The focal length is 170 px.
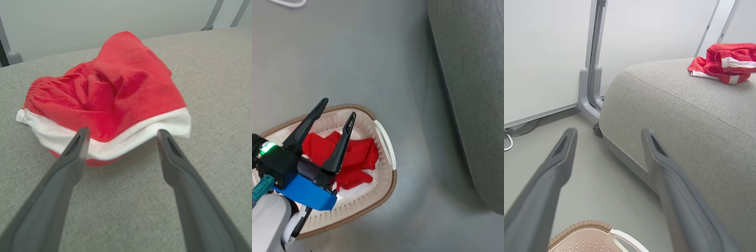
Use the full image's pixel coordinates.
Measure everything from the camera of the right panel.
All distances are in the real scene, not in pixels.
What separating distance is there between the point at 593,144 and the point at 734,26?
1289 mm

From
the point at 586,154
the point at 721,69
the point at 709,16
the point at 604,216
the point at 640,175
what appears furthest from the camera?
the point at 709,16

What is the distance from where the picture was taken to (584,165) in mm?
594

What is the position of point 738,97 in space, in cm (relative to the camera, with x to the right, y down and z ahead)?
(23.9, -6.3, 39.1)

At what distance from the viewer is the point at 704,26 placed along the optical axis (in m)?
1.286

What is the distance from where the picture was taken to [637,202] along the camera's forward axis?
531mm

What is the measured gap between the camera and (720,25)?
4.155 feet

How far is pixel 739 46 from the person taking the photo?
426 mm

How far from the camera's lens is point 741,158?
31.8cm

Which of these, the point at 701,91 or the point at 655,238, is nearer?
the point at 701,91

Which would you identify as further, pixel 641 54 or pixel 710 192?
pixel 641 54

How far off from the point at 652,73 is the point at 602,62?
373 mm

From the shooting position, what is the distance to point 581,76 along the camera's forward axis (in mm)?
696

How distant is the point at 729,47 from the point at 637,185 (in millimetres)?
483

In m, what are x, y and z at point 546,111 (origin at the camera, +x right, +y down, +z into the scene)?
(-0.333, -0.060, 0.659)

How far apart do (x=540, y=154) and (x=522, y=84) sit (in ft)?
0.822

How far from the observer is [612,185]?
1.832 feet
